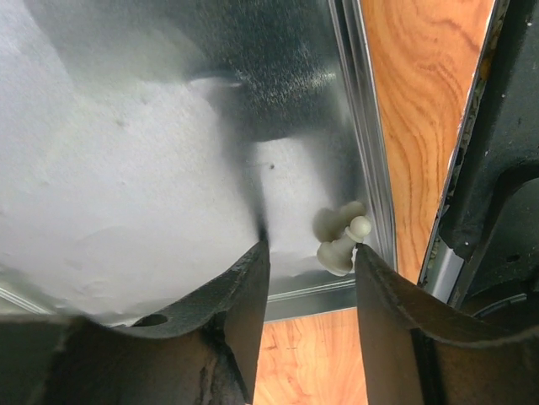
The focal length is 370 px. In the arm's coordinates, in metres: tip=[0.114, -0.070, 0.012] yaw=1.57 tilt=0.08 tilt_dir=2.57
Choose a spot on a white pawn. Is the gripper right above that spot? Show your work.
White pawn: at (334, 252)
Spot straight below the gripper: (312, 245)
Offset right in the image ≈ 0.009 m
Offset up in the image ≈ 0.004 m
Image right, in the arm's axes = (cos(yaw), sin(yaw)) = (cos(1.57), sin(1.57)) = (0.001, 1.000)
Image up, in the arm's axes = (-sin(yaw), cos(yaw)) = (-1.000, 0.001)
Move = offset right × image right + offset up × image up = 0.009 × (0.001, 1.000) + 0.004 × (-1.000, 0.001) = (-0.004, 0.009) m
Target = tip + move = (0.114, -0.070) + (-0.004, 0.009) = (0.110, -0.061) m
Length of the move = √((-0.004)² + 0.009²) = 0.010 m
Lined up (within 0.02 m)? 0.010 < 0.02, so yes
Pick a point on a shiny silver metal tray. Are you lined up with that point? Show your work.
Shiny silver metal tray: at (166, 128)
Spot straight below the gripper: (312, 245)
Offset right in the image ≈ -0.043 m
Offset up in the image ≈ 0.058 m
Image right, in the arm's axes = (cos(yaw), sin(yaw)) = (cos(1.57), sin(1.57)) = (0.001, 1.000)
Image up, in the arm's axes = (-sin(yaw), cos(yaw)) = (-1.000, 0.001)
Move = offset right × image right + offset up × image up = -0.043 × (0.001, 1.000) + 0.058 × (-1.000, 0.001) = (-0.058, -0.043) m
Target = tip + move = (0.114, -0.070) + (-0.058, -0.043) = (0.056, -0.113) m
Length of the move = √((-0.058)² + (-0.043)²) = 0.072 m
Lined up (within 0.02 m)? 0.072 ≥ 0.02, so no
